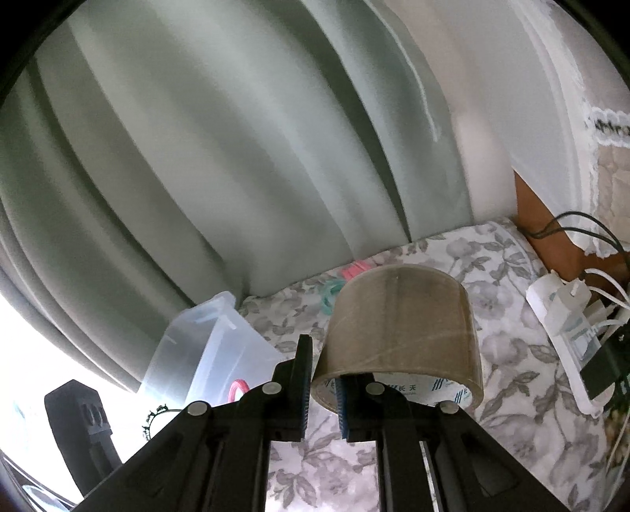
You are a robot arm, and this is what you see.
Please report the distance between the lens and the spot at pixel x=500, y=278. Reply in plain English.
The camera is 27.6 cm from the spot at pixel x=500, y=278.
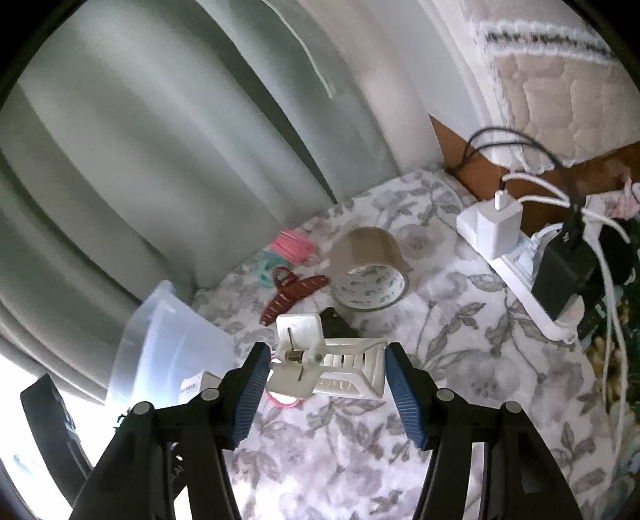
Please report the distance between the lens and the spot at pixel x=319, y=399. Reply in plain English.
The camera is 26.0 cm from the spot at pixel x=319, y=399.
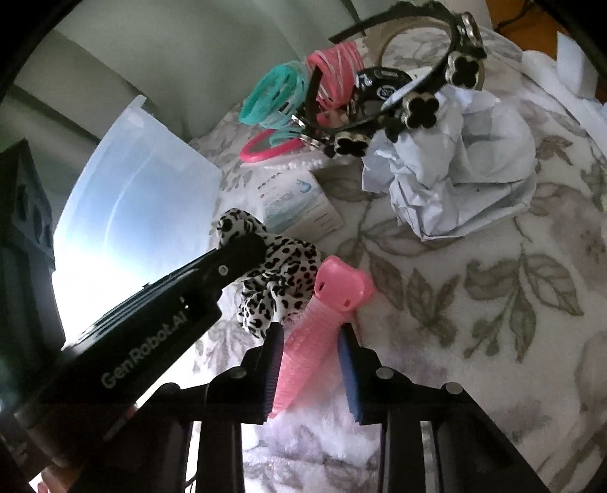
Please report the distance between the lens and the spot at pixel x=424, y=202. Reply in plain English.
The camera is 7.5 cm from the spot at pixel x=424, y=202.
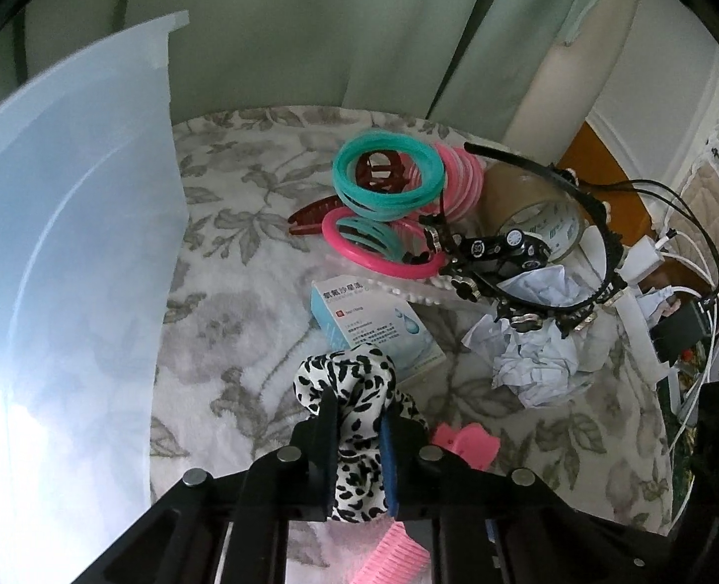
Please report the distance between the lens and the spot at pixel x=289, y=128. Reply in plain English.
The camera is 30.2 cm from the spot at pixel x=289, y=128.
